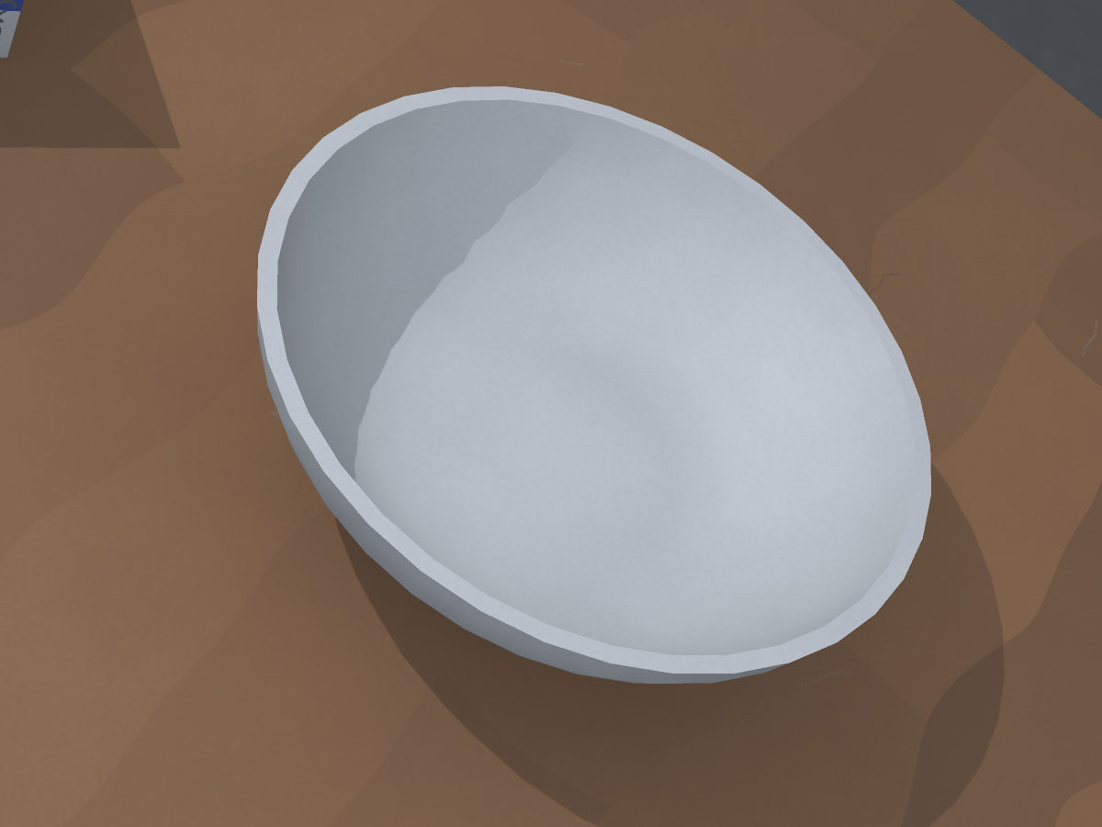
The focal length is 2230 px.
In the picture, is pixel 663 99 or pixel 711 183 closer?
pixel 711 183

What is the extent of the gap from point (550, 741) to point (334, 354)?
0.228 feet

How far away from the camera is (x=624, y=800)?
0.33m

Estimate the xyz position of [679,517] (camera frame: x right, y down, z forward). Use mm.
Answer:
(21, 17, 362)

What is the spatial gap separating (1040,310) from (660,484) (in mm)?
112

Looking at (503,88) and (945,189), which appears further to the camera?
(945,189)

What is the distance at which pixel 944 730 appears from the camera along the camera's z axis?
0.36 m

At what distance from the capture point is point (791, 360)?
0.38 metres

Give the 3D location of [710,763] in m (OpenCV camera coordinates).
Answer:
(0.024, 0.053, 0.340)

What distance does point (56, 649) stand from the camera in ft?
1.01

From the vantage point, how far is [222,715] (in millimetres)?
312

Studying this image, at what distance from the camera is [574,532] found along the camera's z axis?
0.35 metres

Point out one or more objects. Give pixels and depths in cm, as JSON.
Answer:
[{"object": "bowl", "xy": [589, 387], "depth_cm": 37.2}]

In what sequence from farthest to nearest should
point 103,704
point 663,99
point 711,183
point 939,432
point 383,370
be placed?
point 663,99 > point 939,432 > point 711,183 > point 383,370 > point 103,704

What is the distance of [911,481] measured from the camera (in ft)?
1.16

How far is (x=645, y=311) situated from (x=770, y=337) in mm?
22

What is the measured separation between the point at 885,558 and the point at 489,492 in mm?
62

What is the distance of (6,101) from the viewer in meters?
0.36
